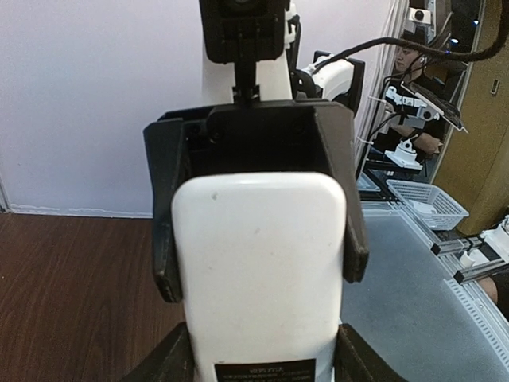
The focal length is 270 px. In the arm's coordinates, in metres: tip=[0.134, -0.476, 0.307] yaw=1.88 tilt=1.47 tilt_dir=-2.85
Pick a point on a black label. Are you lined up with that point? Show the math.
Black label: pixel (297, 370)
Where the gripper would land if lowered vertically: (264, 337)
Error right in the image ≈ 0.011 m
Error up in the image ≈ -0.016 m
Image right, in the arm's axes = (cos(yaw), sin(yaw)) = (cos(1.88), sin(1.88)) = (-0.304, 0.953)
Image up, in the arm's axes = (-sin(yaw), cos(yaw)) = (-0.953, -0.304)
Move = error right * image right + error up * image up = 0.011 * (-0.304, 0.953) + (-0.016) * (-0.953, -0.304) = (0.012, 0.015) m
Target = tip + move = (0.134, -0.476) + (0.012, 0.015) = (0.146, -0.461) m
Distance to move = sqrt(0.012^2 + 0.015^2) = 0.019 m
Lined up (within 0.02 m)? 0.019 < 0.02, so yes
